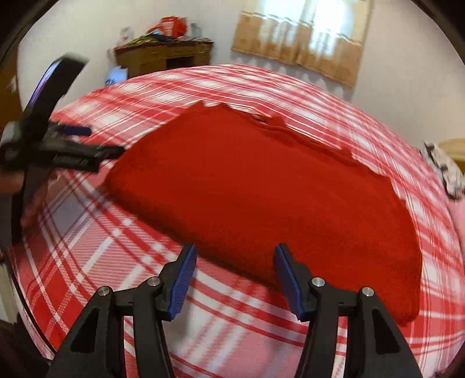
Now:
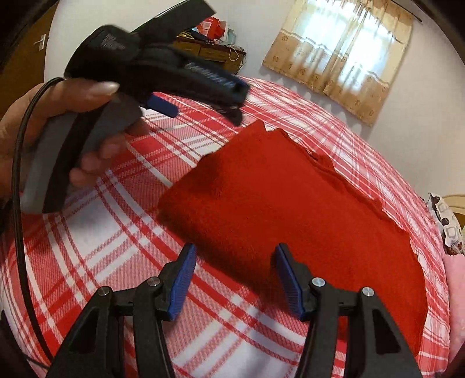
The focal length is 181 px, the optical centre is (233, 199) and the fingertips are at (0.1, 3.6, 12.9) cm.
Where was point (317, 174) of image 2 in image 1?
[265, 136]
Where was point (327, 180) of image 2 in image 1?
[277, 139]
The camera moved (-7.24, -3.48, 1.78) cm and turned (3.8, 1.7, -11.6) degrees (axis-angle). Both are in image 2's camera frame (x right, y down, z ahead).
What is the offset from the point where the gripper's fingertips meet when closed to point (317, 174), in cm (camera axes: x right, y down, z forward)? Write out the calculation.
In image 1: (265, 136)
Lens distortion: too large to triangulate
Depth ≈ 23.3 cm
Right of the camera ≈ 11.8 cm
Down from the camera ≈ -3.5 cm
From the fingertips = (right, down, depth) - fingertips = (11.8, -3.5, 23.3) - (0.1, 3.6, 12.9) = (11.7, -7.1, 10.4) cm
Would closing now pinch that exact spot? no
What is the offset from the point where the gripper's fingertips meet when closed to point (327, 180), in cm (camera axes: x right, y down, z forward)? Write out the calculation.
In image 1: (277, 139)
Lens distortion: too large to triangulate
Depth ≈ 23.7 cm
Right of the camera ≈ 13.7 cm
Down from the camera ≈ -2.8 cm
From the fingertips = (right, down, depth) - fingertips = (13.7, -2.8, 23.7) - (0.1, 3.6, 12.9) = (13.6, -6.4, 10.8) cm
Would closing now pinch that exact spot? no
